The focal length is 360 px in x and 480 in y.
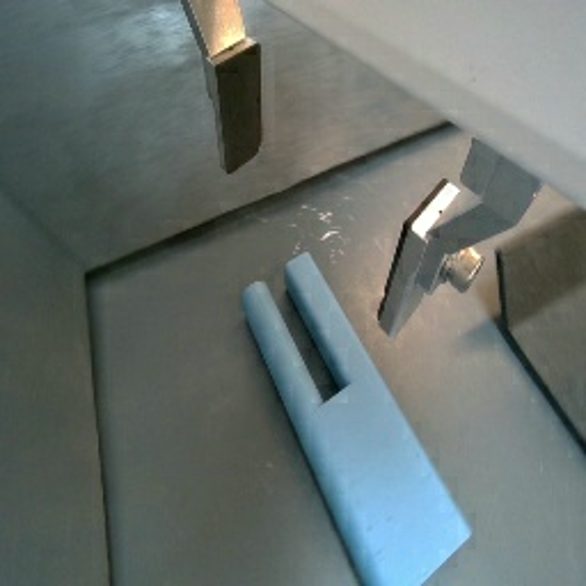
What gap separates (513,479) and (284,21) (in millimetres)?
275

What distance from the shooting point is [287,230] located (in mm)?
278

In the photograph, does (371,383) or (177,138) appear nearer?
(371,383)

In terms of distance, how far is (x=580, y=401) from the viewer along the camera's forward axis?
20.2cm

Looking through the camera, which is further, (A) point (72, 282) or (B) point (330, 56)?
(B) point (330, 56)

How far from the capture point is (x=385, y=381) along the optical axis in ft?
0.72

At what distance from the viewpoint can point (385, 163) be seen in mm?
307

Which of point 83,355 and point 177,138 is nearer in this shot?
point 83,355

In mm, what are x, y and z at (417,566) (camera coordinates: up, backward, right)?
(-91, -158, 59)

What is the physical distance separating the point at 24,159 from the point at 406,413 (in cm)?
27.7

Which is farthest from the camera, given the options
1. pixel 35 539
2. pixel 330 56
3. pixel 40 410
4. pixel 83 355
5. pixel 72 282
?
pixel 330 56

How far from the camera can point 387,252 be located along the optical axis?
0.26m

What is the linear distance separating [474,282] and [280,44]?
19.5 centimetres

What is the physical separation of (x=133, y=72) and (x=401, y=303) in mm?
229

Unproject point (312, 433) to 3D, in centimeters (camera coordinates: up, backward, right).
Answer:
(-5.4, -18.8, 1.4)

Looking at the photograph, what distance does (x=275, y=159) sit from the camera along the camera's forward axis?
11.04 inches

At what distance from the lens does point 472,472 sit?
0.637 ft

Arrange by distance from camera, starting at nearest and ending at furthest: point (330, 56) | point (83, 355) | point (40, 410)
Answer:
point (40, 410) < point (83, 355) < point (330, 56)

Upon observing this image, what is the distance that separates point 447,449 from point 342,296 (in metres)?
0.10

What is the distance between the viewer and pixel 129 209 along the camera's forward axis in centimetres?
25.9

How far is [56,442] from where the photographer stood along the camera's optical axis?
18.4 centimetres

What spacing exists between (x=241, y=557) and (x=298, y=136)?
22.2 centimetres

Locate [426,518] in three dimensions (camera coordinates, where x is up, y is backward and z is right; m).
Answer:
(-0.079, -0.167, 0.066)
